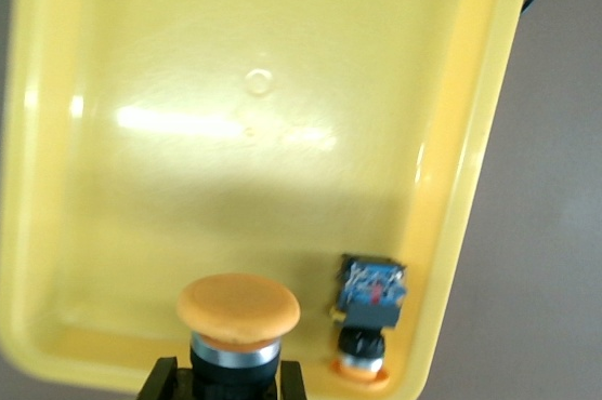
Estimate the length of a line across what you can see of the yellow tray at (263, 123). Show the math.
True span ≈ 26.7 cm
Edges: (3, 166), (472, 198)
Span in pixels = sqrt((472 - 3)^2 + (198 - 166)^2) = 470 px
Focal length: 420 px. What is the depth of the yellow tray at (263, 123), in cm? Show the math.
Depth = focal length * true span / span in pixels = 420 * 26.7 / 470 = 23.9 cm
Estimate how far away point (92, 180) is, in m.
0.260
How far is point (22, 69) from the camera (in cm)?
22.4
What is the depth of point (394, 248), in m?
0.272
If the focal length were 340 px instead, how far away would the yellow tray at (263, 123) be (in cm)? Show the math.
Depth = focal length * true span / span in pixels = 340 * 26.7 / 470 = 19.3 cm
